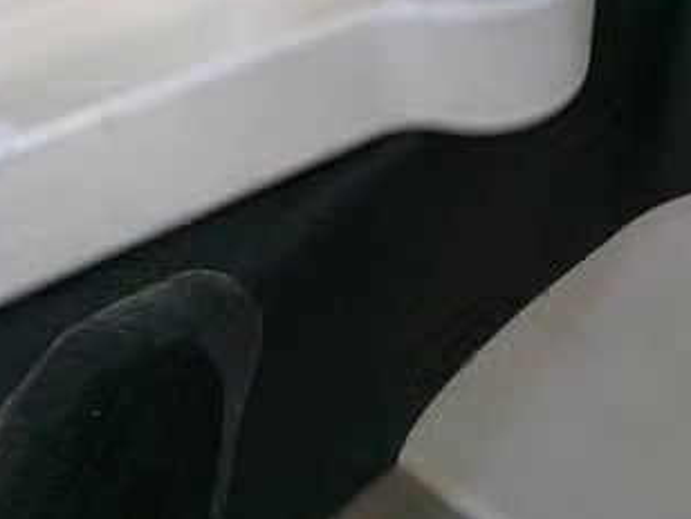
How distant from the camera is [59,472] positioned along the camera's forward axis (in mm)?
69

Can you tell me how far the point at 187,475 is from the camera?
0.08 metres

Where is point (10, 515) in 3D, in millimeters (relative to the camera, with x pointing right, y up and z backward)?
(-22, -17, -66)

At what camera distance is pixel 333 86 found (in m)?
0.25

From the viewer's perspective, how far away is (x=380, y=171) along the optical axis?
274 mm

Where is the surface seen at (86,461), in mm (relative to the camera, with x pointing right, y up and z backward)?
(-18, -14, -71)

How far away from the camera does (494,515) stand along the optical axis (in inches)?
36.94

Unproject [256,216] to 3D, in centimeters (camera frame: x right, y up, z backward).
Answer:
(-2.5, 1.3, -26.8)

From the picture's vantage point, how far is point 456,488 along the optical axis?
970mm

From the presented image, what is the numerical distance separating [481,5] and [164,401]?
17.2 centimetres

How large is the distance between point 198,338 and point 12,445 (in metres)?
0.02

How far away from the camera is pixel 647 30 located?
33.5 centimetres

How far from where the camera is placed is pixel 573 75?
0.25 m

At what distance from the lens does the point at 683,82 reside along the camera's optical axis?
14.10 inches
